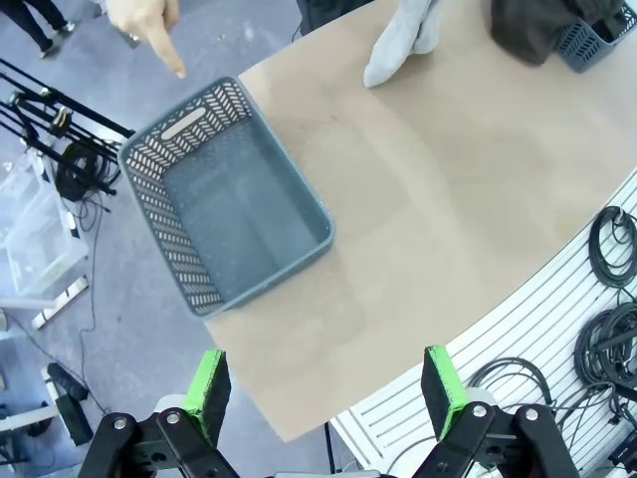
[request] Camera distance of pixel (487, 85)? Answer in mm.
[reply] 571 millimetres
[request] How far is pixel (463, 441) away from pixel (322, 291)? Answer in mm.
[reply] 474 millimetres
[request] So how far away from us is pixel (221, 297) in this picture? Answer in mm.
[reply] 563 millimetres
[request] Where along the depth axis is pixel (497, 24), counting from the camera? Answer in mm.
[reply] 545 millimetres
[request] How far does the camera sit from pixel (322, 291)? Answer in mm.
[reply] 553 millimetres
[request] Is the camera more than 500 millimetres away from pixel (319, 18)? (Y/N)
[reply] Y
